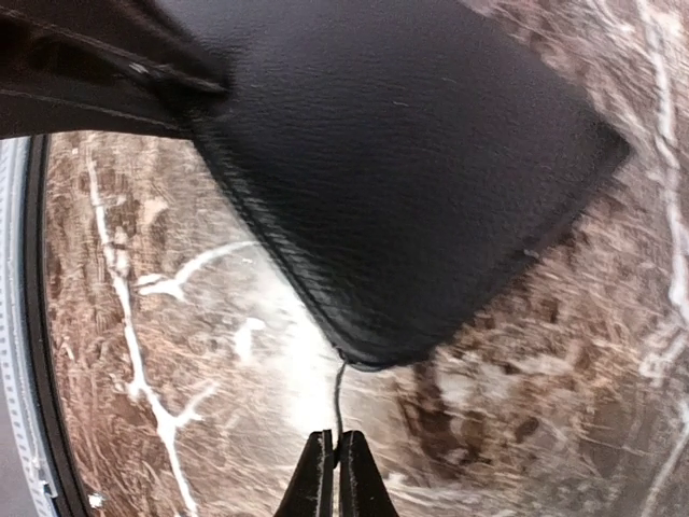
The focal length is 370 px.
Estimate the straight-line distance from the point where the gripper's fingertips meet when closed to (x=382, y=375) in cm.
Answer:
3.2

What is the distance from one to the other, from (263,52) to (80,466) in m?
0.270

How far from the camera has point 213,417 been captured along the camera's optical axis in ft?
0.466

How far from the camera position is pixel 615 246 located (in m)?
0.093

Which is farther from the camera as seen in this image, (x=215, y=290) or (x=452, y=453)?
(x=215, y=290)

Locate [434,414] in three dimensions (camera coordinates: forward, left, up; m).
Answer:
(0.111, -0.033, -0.051)

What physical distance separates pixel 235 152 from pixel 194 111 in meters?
0.018

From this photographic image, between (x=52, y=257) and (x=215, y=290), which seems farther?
(x=52, y=257)

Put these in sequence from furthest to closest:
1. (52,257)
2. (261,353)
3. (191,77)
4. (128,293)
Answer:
(52,257)
(128,293)
(261,353)
(191,77)

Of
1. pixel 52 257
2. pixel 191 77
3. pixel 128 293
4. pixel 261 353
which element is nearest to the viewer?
pixel 191 77

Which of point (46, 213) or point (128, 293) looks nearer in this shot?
point (128, 293)

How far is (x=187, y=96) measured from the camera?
94mm

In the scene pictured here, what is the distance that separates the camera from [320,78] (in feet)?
0.322

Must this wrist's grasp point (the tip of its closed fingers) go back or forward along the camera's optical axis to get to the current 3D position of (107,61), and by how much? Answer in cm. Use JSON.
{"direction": "back", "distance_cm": 2.3}

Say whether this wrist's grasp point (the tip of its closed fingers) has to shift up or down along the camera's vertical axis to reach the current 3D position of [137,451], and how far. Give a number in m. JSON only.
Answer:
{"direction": "down", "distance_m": 0.051}

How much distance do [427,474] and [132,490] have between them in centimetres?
16.8

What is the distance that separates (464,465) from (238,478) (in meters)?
0.094

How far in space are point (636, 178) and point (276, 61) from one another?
0.123 m

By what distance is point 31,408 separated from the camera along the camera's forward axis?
208 mm

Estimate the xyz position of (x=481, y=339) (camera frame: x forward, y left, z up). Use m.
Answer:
(0.108, -0.046, -0.025)

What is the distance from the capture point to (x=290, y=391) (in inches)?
5.11

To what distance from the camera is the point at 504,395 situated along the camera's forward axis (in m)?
0.103

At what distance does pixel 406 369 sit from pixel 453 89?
86mm

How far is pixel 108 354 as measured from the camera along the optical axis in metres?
0.171

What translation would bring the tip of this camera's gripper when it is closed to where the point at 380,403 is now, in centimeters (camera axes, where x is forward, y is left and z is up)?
(2.4, -1.5, 0.3)

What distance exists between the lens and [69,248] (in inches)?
7.55

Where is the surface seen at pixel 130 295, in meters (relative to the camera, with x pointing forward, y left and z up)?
(0.165, 0.102, -0.018)
